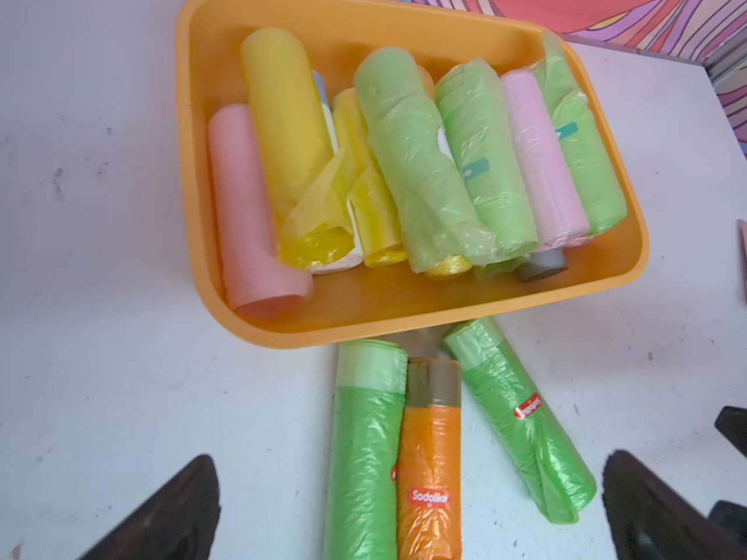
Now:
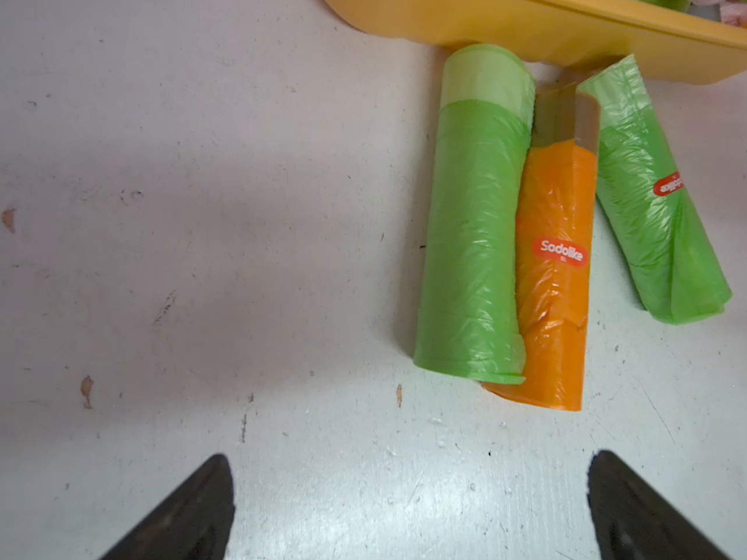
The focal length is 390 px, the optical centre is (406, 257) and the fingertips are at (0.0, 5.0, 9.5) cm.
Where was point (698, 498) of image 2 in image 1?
out of view
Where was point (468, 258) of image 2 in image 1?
[349, 523]
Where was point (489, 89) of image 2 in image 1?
[364, 377]
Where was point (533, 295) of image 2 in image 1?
[408, 540]
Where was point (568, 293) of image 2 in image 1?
[436, 534]
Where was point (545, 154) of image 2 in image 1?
[415, 413]
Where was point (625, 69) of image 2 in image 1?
[476, 327]
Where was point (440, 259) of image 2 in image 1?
[333, 519]
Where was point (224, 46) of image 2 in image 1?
[173, 374]
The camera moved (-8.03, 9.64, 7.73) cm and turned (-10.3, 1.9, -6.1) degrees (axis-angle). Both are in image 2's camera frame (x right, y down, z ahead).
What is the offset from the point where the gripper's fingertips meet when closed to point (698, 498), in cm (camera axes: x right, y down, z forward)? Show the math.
In image 1: out of view, so can't triangulate
Estimated depth ~ 25.6 cm
Right of the camera ~ 19.2 cm
Down from the camera ~ 14.8 cm
From the fingertips = (right, down, depth) - fingertips = (19.2, 14.8, 25.6) - (0.0, 5.0, 9.5) = (19.2, 9.8, 16.1) cm
Is that point where the fingertips would close? no
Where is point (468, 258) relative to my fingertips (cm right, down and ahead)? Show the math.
In image 1: (349, 523)
Lens distortion: small, but non-square pixels can throw off triangulation
Estimated depth ~ 17.0 cm
Right of the camera = (x - centre x) * depth / focal length = (468 - 406) * 17.0 / 390 = 2.7 cm
Down from the camera = (y - centre y) * depth / focal length = (258 - 257) * 17.0 / 390 = 0.0 cm
From the fingertips = (right, down, depth) - fingertips = (2.7, 0.0, 17.0) - (0.0, 5.0, 9.5) = (2.7, -5.0, 7.5) cm
Is that point where the fingertips would close? no
